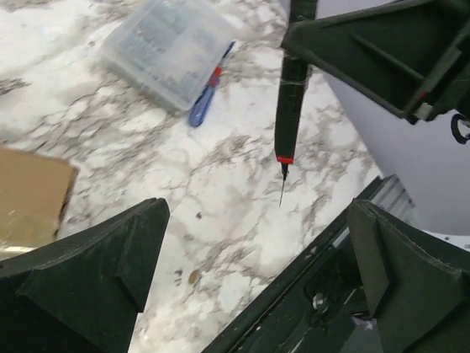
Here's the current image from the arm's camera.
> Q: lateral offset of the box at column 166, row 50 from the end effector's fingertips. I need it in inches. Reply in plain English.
The lateral shift required before the jaws line up with the box at column 166, row 50 is 5.6 in left.
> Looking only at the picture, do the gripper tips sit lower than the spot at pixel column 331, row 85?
Yes.
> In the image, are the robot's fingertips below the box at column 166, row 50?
Yes.
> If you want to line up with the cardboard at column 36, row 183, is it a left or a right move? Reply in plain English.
The side of the gripper that the cardboard at column 36, row 183 is on is the left.
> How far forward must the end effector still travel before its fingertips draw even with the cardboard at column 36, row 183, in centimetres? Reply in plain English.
The forward offset of the cardboard at column 36, row 183 from the gripper's fingertips along the gripper's pointing direction is 3.6 cm.
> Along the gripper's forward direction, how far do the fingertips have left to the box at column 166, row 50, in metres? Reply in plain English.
The axial distance from the jaws to the box at column 166, row 50 is 0.347 m.
